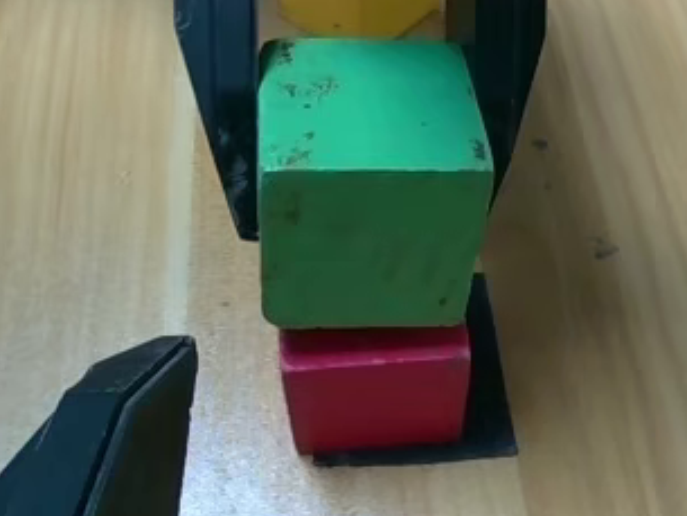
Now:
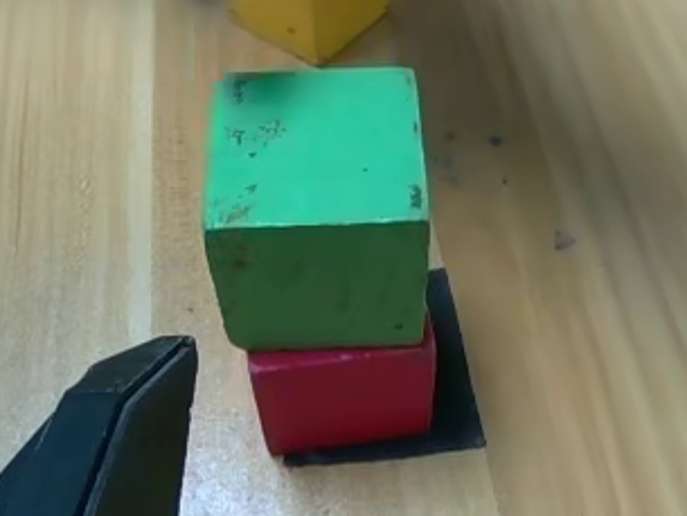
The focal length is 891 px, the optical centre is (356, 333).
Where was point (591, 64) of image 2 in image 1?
[640, 69]
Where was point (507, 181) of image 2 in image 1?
[550, 186]
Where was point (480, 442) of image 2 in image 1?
[513, 451]
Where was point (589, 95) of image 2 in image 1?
[636, 102]
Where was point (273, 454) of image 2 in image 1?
[302, 453]
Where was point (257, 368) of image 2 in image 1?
[288, 367]
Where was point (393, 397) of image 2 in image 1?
[425, 402]
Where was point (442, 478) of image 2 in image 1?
[472, 486]
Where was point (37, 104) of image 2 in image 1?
[81, 92]
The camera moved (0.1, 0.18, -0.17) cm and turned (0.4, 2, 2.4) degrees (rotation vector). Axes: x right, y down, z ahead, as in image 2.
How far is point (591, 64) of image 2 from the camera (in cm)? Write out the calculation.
Match in image 1: (640, 69)
Lens distortion: small
Without the rotation = (640, 69) rotated by (-0.4, -2, -2.4) degrees = (595, 68)
Shift in x = 595 − 591 = 4 px, too small to triangulate
Estimated depth ≈ 28.8 cm
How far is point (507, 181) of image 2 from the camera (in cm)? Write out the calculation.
Match in image 1: (550, 186)
Lens distortion: small
Without the rotation = (550, 186) rotated by (-0.4, -2, -2.4) degrees = (511, 186)
Shift in y = 186 − 181 = 5 px, too small to triangulate
Estimated depth ≈ 25.9 cm
